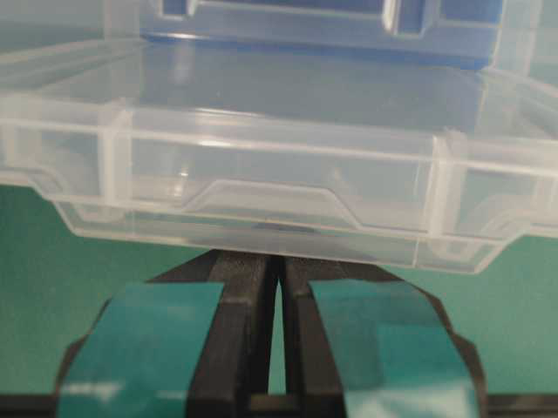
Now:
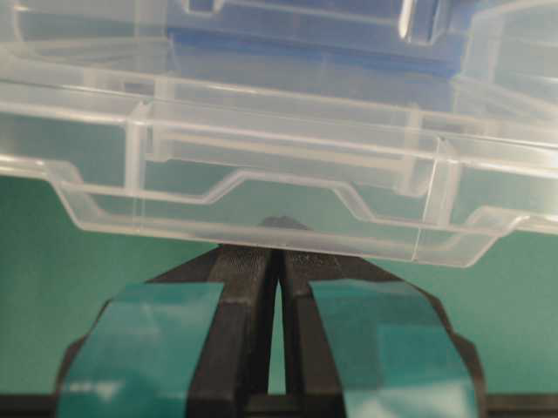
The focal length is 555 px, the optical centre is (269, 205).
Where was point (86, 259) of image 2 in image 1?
[71, 290]
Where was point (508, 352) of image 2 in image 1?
[550, 372]
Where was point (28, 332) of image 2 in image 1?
[14, 371]
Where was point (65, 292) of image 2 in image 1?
[51, 327]
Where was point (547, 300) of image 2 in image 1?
out of view
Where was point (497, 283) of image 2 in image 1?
[536, 298]
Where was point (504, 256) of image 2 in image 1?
[543, 267]
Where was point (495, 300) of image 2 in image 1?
[534, 317]
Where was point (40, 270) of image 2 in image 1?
[21, 305]
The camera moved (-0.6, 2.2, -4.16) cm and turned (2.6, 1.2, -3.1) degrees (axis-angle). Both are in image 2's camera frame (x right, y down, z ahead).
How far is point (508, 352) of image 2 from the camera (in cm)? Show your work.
In image 1: (550, 372)
Lens distortion: small
Corrected for the turn = (550, 372) rotated by (-2.6, -1.2, 3.1) degrees = (530, 413)
Shift in y = 413 - 352 = 61 px
Pixels from centre = 413 - 205 = 208 px
Depth = (focal length × move down - pixels from centre × move ahead) / shift = (555 × 2.2 - 208 × (-4.16)) / 61 = (1221 - (-865.28)) / 61 = 2086.28 / 61 = 34.2 cm
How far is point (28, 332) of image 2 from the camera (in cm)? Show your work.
In image 1: (14, 371)
Lens distortion: small
Corrected for the turn = (14, 371) rotated by (-2.6, -1.2, 3.1) degrees = (-14, 386)
Shift in y = 386 - 332 = 54 px
Pixels from centre = 386 - 205 = 181 px
Depth = (focal length × move down - pixels from centre × move ahead) / shift = (555 × 2.2 - 181 × (-4.16)) / 54 = (1221 - (-752.96)) / 54 = 1973.96 / 54 = 36.6 cm
